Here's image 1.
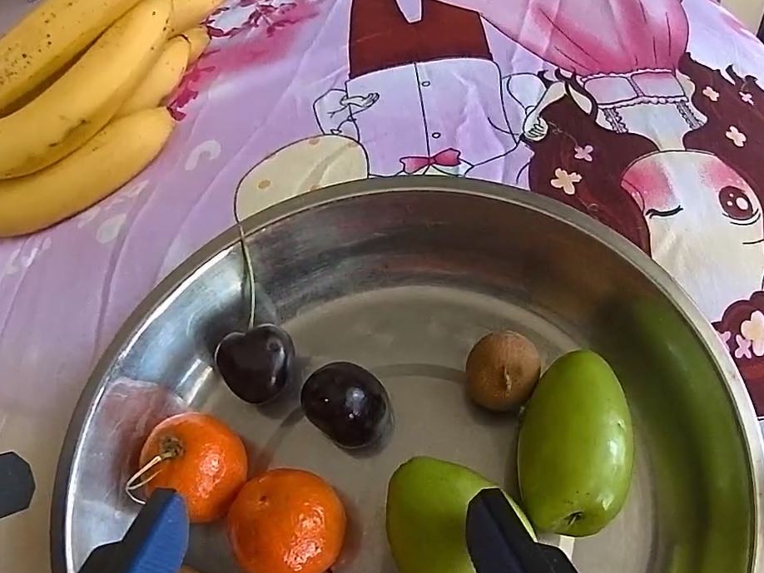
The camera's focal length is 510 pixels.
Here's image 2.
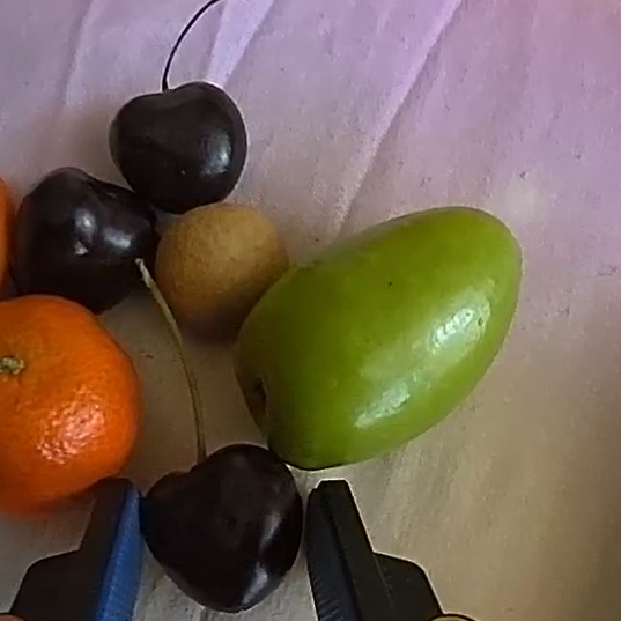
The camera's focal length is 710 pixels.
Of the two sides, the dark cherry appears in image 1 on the left.
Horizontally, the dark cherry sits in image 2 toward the left.
